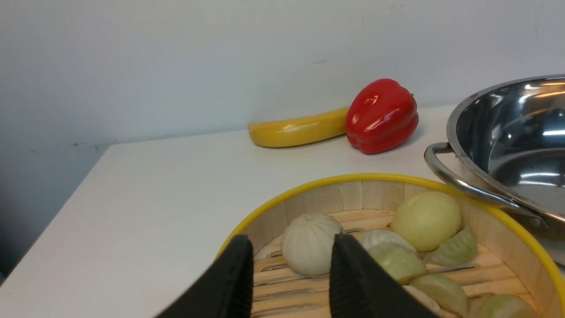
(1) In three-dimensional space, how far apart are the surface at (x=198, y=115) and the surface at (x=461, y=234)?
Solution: 411mm
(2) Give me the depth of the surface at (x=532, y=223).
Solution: 284mm
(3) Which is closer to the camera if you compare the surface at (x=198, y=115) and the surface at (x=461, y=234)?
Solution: The surface at (x=461, y=234)
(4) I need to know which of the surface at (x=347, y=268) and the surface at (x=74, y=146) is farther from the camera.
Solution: The surface at (x=74, y=146)
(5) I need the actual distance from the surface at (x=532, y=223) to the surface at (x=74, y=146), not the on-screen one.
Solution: 610mm
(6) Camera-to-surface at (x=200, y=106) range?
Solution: 588mm
